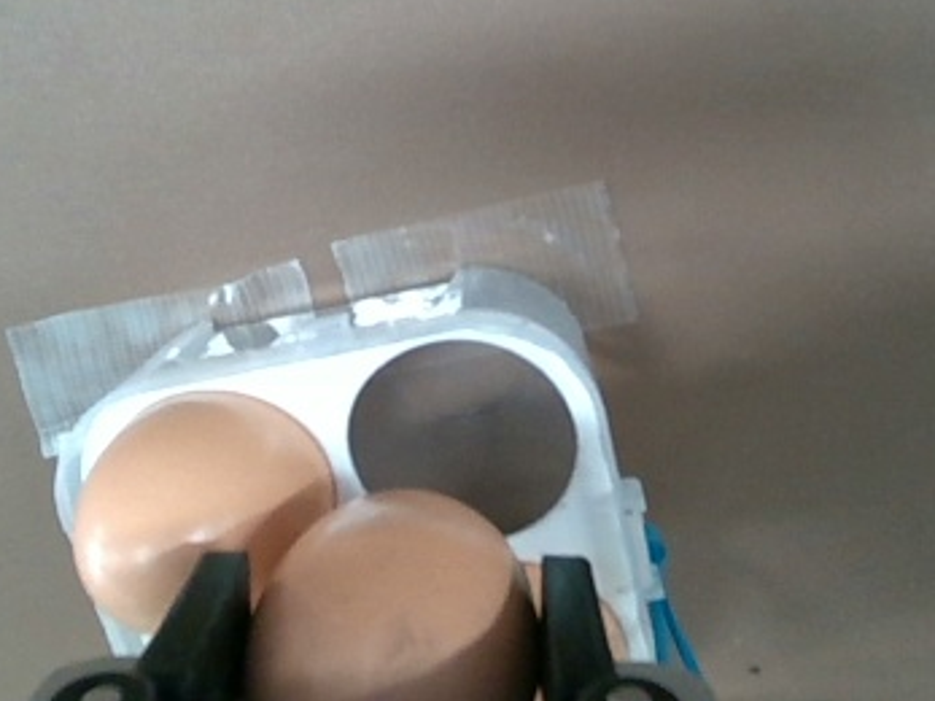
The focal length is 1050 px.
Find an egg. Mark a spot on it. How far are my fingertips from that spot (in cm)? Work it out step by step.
Where the fingertips would meet: at (398, 613), depth ≈ 16.4 cm
Egg: at (211, 470), depth ≈ 18.5 cm
Forward = object depth − fingertip depth = 18.5 − 16.4 = 2.1 cm
Right of the fingertips ≈ -3.5 cm
Down from the fingertips ≈ -1.8 cm
Straight-line distance = √(forward² + right² + down²) = √(2.1² + (-3.5)² + (-1.8)²) = 4.5 cm
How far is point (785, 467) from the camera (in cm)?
22.0
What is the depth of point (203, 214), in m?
0.216
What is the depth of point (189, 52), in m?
0.208
